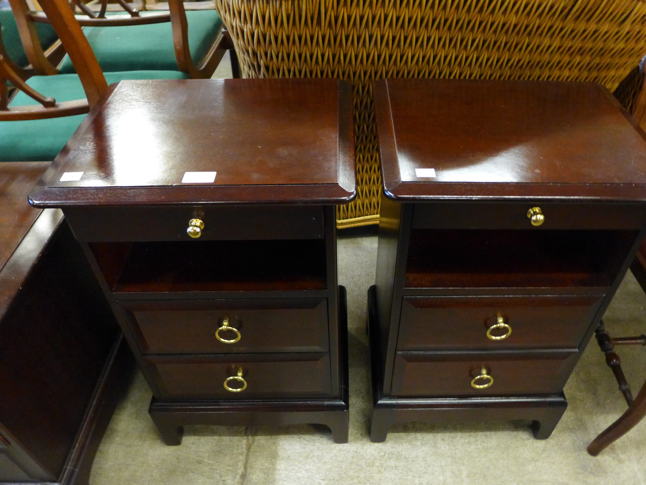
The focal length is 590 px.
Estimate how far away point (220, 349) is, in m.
1.222
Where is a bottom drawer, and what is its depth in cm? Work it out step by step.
Pixel: (251, 376)
Edges: (156, 376), (329, 375)
Size in pixels = √((329 − 156)² + (376 − 375)²) = 173 px
Physical size ≈ 37.5 cm
Depth = focal length × physical size ÷ size in pixels = 590 × 37.5 ÷ 173 = 127.9 cm
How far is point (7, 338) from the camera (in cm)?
110.5
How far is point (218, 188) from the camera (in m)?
0.946
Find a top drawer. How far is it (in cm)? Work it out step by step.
Pixel: (181, 218)
Edges: (70, 223), (323, 223)
Size in pixels = 323 − 70 = 253 px
Physical size ≈ 42.3 cm
Depth = focal length × physical size ÷ size in pixels = 590 × 42.3 ÷ 253 = 98.6 cm
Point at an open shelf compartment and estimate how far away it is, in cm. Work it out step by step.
Pixel: (214, 265)
Edges: (100, 265), (325, 265)
Size in pixels = 325 − 100 = 225 px
Physical size ≈ 44.0 cm
Depth = focal length × physical size ÷ size in pixels = 590 × 44.0 ÷ 225 = 115.4 cm
